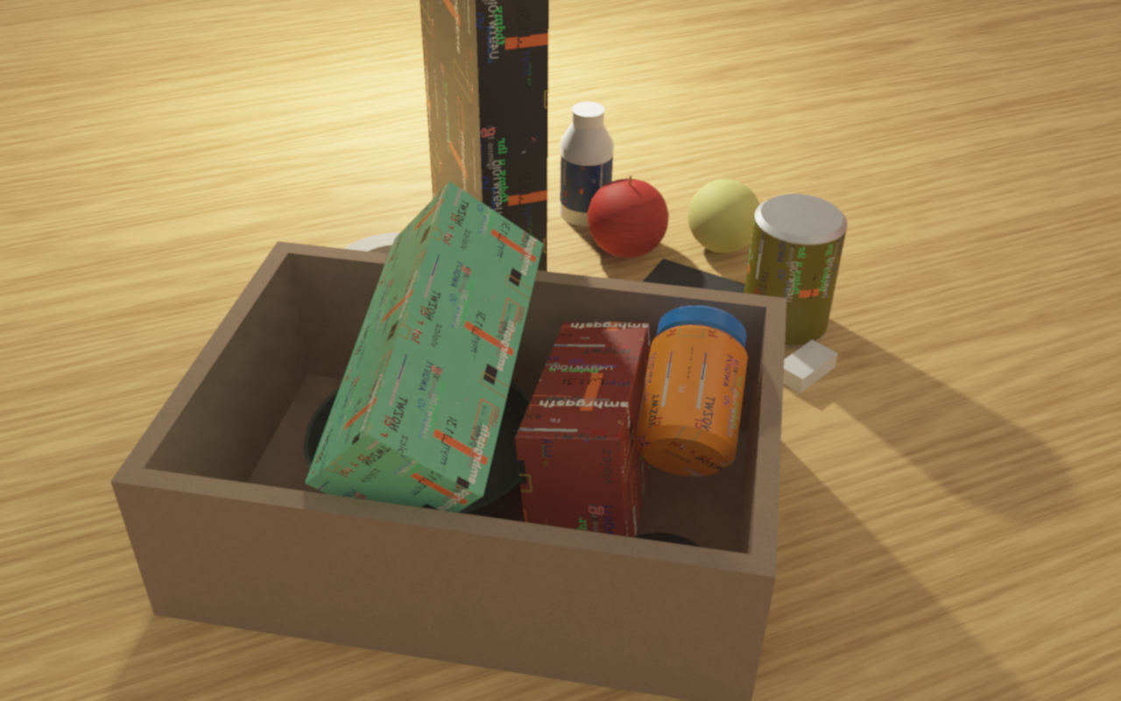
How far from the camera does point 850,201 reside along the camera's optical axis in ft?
3.756

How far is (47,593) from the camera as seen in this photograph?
0.740 meters

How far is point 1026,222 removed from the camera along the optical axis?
44.04 inches

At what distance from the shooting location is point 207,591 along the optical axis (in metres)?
0.701

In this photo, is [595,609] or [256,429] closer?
[595,609]

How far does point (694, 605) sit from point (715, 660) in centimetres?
4.8

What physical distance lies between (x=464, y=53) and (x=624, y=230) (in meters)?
0.239

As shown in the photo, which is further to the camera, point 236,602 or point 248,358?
point 248,358

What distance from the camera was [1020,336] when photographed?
0.972 meters

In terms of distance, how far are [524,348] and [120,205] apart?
19.92 inches

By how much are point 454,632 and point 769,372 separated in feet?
0.851

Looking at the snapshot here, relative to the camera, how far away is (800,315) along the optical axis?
3.052ft

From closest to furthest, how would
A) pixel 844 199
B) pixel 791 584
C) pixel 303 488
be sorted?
pixel 791 584 → pixel 303 488 → pixel 844 199

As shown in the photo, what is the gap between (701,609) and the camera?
630mm

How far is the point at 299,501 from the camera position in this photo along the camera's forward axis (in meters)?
0.642

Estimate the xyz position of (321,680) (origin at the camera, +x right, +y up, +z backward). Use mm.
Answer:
(-145, -201, -690)

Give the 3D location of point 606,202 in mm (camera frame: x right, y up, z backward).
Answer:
(41, 133, -1021)

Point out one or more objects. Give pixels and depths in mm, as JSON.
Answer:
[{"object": "jar", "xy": [693, 392], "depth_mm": 708}, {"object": "can", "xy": [797, 260], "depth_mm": 897}]
